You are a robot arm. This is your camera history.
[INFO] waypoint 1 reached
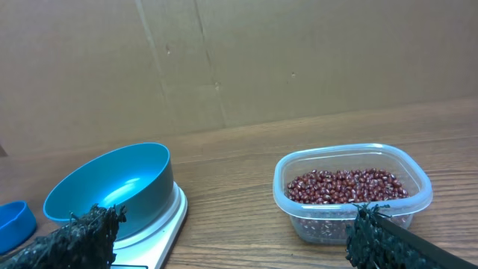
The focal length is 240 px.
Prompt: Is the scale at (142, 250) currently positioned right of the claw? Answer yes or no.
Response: No

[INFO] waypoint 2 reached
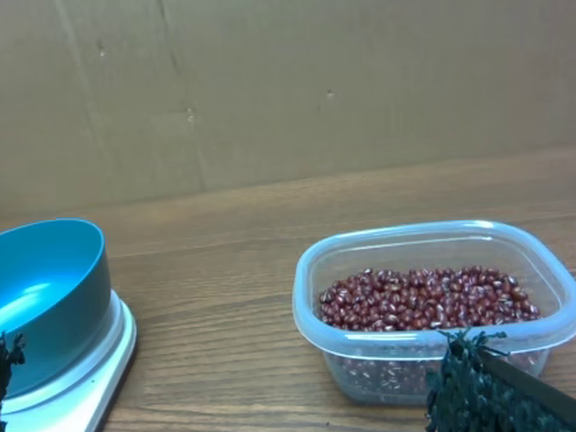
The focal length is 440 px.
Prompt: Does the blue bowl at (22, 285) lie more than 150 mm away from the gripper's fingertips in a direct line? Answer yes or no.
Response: Yes

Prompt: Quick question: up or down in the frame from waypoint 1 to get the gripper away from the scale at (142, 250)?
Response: up

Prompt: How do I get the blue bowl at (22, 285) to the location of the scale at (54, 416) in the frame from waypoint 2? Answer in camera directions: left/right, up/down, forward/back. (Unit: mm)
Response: right by 71, down by 71, back by 106

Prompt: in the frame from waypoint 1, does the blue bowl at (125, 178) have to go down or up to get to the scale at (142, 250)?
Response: down

